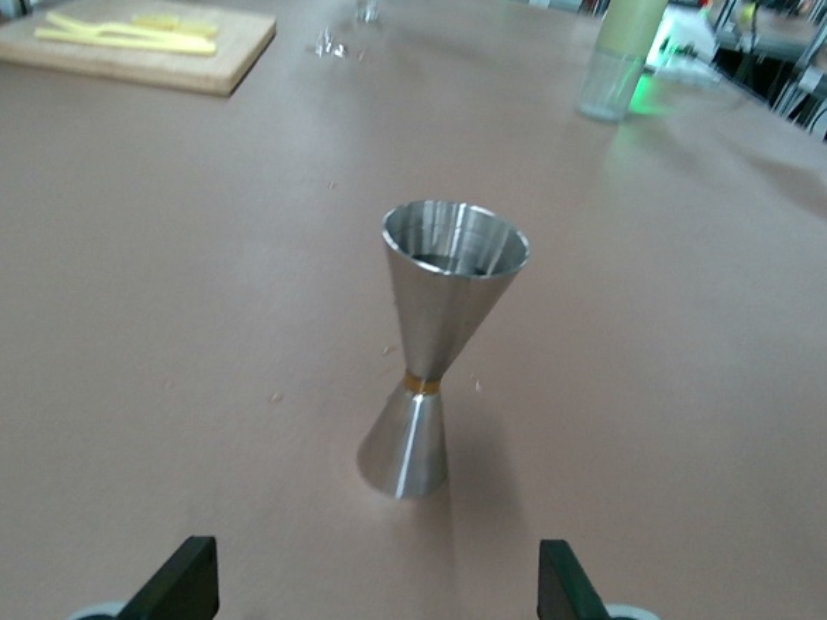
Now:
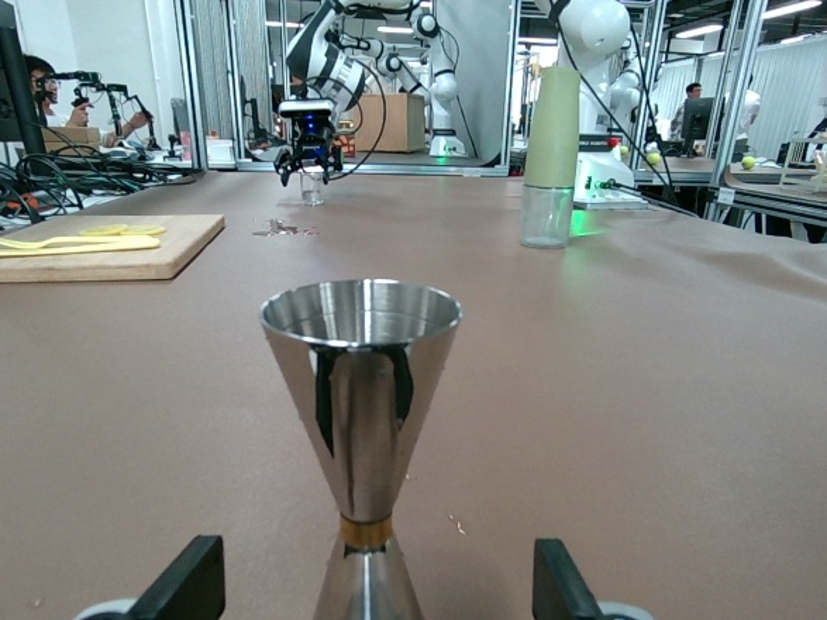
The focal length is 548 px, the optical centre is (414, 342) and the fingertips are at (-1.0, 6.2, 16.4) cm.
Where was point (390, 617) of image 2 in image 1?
[426, 443]
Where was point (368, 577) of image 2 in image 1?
[417, 414]
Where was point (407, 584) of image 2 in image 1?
[441, 424]
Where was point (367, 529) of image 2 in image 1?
[423, 383]
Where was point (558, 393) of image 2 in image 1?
[579, 284]
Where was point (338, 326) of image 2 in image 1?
[433, 236]
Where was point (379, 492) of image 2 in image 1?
[438, 363]
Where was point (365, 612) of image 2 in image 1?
[410, 435]
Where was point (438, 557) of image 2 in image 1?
[458, 404]
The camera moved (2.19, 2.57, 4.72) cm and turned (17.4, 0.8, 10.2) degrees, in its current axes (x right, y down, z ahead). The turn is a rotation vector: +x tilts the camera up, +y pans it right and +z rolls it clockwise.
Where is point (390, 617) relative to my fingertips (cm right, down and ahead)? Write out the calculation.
In image 1: (426, 443)
Lens distortion: small
Corrected for the turn = (426, 443) rotated by (-17.4, -0.8, -10.2) degrees = (455, 627)
Disparity in x = 455 - 390 = 65 px
Pixels from centre = 455 - 414 = 41 px
Depth = (focal length * move right - pixels from centre * move ahead) / disparity = (548 * 2.19 - 41 * 4.72) / 65 = (1200.12 - 193.52) / 65 = 1006.6 / 65 = 15.5 cm
Right of the camera = (x - centre x) * depth / focal length = (390 - 414) * 15.5 / 548 = -0.7 cm
Down from the camera = (y - centre y) * depth / focal length = (617 - 342) * 15.5 / 548 = 7.8 cm
From the fingertips = (right, down, depth) - fingertips = (-0.7, 7.8, 15.5) - (-1.0, 6.2, 16.4) = (0.3, 1.6, -0.9) cm
Would the fingertips close on that exact spot? maybe
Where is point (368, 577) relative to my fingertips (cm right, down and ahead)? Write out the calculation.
In image 1: (417, 414)
Lens distortion: small
Corrected for the turn = (417, 414) rotated by (-17.4, -0.8, -10.2) degrees = (439, 594)
Disparity in x = 439 - 368 = 71 px
Pixels from centre = 439 - 414 = 25 px
Depth = (focal length * move right - pixels from centre * move ahead) / disparity = (548 * 2.19 - 25 * 4.72) / 71 = (1200.12 - 118) / 71 = 1082.12 / 71 = 15.2 cm
Right of the camera = (x - centre x) * depth / focal length = (368 - 414) * 15.2 / 548 = -1.3 cm
Down from the camera = (y - centre y) * depth / focal length = (577 - 342) * 15.2 / 548 = 6.5 cm
From the fingertips = (right, down, depth) - fingertips = (-1.3, 6.5, 15.2) - (-1.0, 6.2, 16.4) = (-0.3, 0.3, -1.2) cm
Would the fingertips close on that exact spot? yes
